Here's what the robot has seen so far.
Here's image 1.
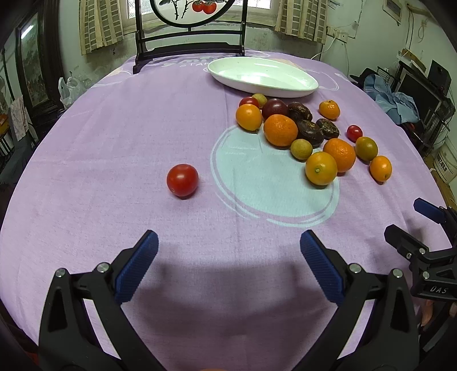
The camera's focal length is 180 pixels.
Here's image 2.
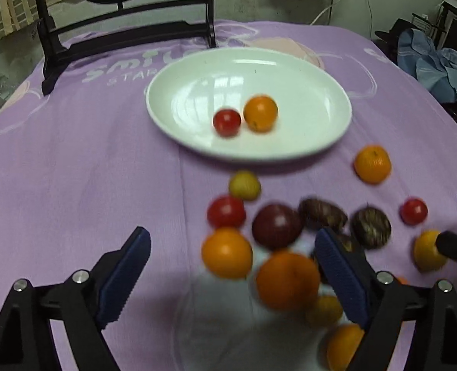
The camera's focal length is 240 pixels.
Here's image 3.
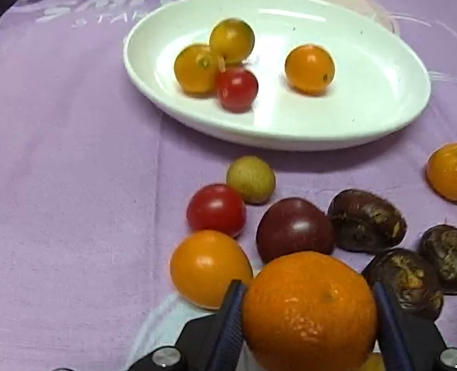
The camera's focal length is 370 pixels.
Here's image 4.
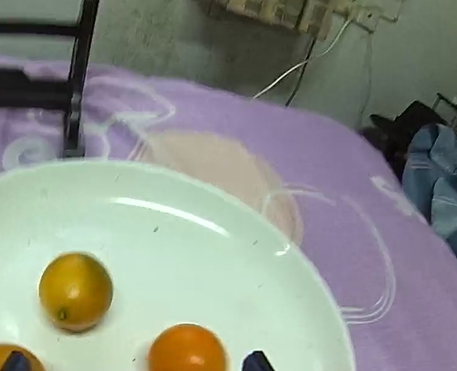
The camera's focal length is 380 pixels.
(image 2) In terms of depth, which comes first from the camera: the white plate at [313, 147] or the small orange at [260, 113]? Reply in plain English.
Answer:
The nearer one is the white plate.
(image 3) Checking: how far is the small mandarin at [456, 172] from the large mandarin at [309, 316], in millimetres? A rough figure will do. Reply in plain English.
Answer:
approx 173 mm
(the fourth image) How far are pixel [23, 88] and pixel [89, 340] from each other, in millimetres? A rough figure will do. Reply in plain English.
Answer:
225 mm
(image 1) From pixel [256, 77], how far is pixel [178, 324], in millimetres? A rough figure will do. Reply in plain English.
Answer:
That's roughly 453 mm.
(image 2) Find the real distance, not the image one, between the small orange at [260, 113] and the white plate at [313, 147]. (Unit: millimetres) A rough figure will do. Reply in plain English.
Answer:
Close to 68 mm.
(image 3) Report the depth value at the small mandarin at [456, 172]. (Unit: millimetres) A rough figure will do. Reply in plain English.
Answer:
206 mm.
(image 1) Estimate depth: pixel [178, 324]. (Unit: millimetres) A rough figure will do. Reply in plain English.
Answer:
Pixel [178, 324] sits about 93 mm away.
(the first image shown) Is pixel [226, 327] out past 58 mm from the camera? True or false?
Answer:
true
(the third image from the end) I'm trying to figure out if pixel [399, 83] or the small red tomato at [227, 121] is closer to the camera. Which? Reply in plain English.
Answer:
I'd say the small red tomato at [227, 121].
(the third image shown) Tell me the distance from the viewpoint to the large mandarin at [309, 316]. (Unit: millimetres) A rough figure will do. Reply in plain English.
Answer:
It's roughly 95 mm from the lens.
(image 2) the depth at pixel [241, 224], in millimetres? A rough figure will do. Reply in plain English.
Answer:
183 mm from the camera.
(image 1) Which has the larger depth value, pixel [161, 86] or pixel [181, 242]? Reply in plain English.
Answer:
Pixel [161, 86].
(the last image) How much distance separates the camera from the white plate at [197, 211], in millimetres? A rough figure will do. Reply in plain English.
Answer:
274 mm, roughly.
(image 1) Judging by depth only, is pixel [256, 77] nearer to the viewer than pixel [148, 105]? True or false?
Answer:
false
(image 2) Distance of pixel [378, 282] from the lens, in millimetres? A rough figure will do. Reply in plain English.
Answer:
I'd say 68 mm.
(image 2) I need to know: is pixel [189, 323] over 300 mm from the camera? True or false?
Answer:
false
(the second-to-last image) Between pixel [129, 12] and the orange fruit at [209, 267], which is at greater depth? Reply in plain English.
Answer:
Pixel [129, 12] is further.
